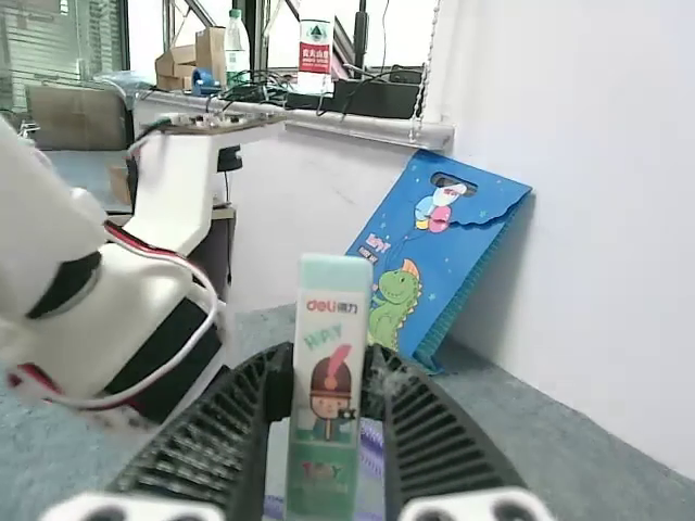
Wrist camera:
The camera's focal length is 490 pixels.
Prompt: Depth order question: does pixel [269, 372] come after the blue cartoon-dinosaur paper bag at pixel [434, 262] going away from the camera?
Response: No.

